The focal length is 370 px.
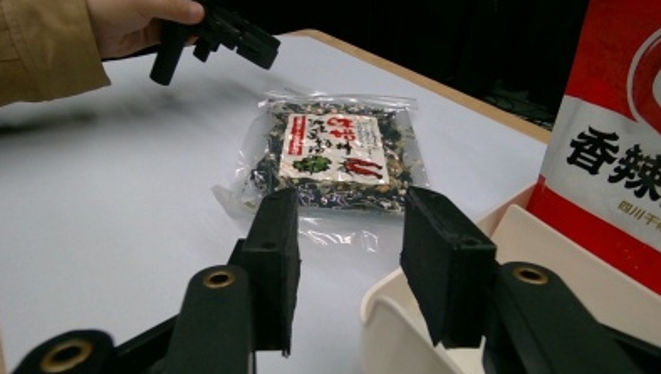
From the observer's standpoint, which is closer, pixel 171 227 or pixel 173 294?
pixel 173 294

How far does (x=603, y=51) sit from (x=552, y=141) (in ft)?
0.21

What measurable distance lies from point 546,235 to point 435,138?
0.21m

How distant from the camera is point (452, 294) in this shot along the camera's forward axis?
74mm

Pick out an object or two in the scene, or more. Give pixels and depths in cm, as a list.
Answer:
- bag (334, 150): 35.9 cm
- packet (628, 141): 21.3 cm

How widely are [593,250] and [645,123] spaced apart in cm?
8.0

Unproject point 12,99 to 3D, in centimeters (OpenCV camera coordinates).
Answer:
(-30.6, -8.4, 34.0)

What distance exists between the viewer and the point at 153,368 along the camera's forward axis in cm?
6.1

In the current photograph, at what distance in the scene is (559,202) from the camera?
0.814 ft

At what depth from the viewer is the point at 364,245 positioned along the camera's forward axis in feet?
0.94

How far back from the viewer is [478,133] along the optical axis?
434 millimetres

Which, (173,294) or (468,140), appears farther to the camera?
(468,140)

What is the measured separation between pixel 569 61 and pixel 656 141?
1.99 metres

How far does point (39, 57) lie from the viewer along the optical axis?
0.32 metres

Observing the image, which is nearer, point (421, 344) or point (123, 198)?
point (421, 344)

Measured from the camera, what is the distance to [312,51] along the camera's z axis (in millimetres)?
607

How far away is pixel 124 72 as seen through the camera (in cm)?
50.2

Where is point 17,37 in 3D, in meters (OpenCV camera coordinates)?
(-0.275, -0.132, 0.312)
